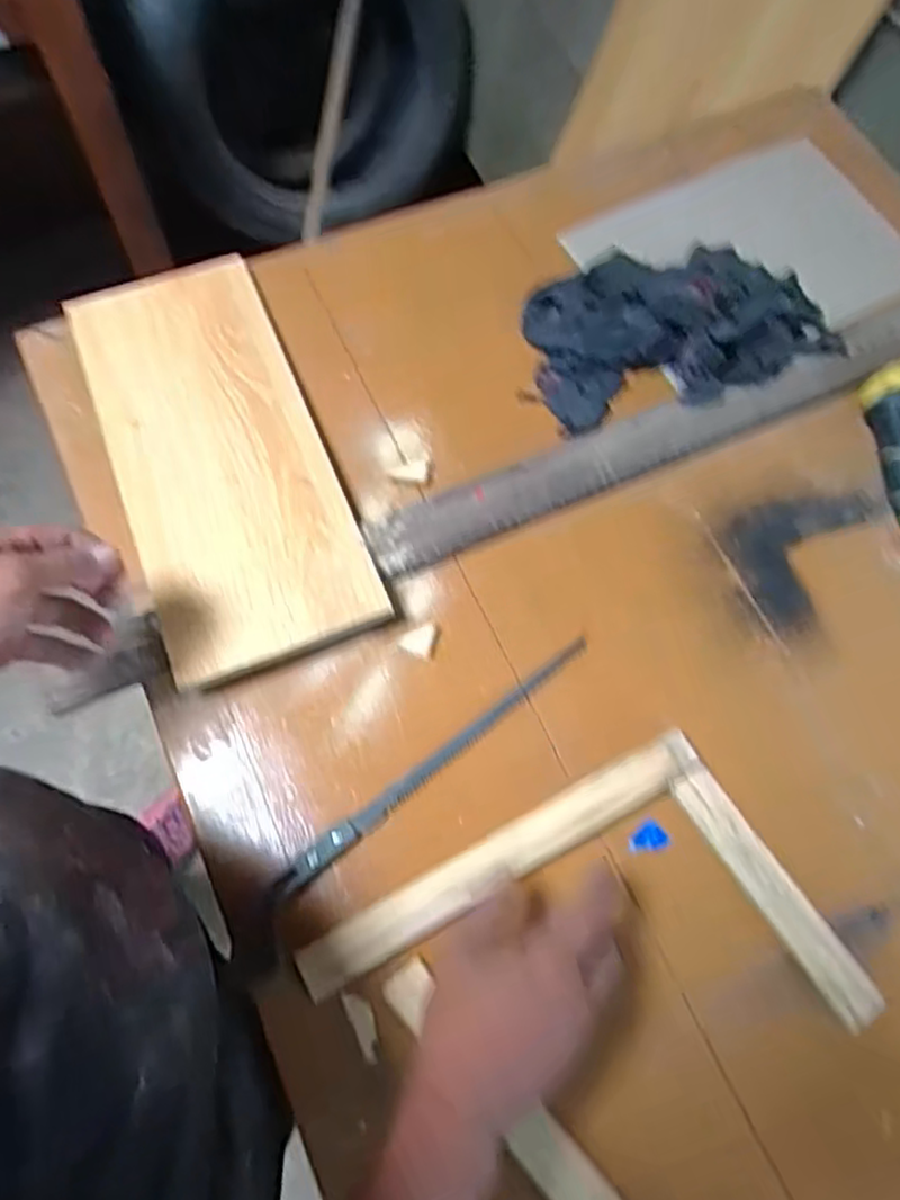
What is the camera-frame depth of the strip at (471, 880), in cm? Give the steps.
Opposite edges: (303, 980), (690, 745)
Real size across the line of sight: about 30.1 cm
Apparent size = sqrt((690 - 303)^2 + (980 - 745)^2) = 453 px
Focal length: about 770 px
Depth = focal length * real size / apparent size = 770 * 30.1 / 453 = 51.2 cm
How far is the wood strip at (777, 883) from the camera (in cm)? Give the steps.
Opposite edges: (686, 775), (873, 1022)
Real size across the line of sight: about 20.6 cm
Apparent size = sqrt((873 - 686)^2 + (1022 - 775)^2) = 310 px
Depth = focal length * real size / apparent size = 770 * 20.6 / 310 = 51.2 cm
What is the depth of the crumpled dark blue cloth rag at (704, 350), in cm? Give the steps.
Opposite edges: (534, 383), (822, 310)
Real size across the line of sight: about 25.5 cm
Apparent size = sqrt((822 - 534)^2 + (383 - 310)^2) = 297 px
Depth = focal length * real size / apparent size = 770 * 25.5 / 297 = 66.1 cm
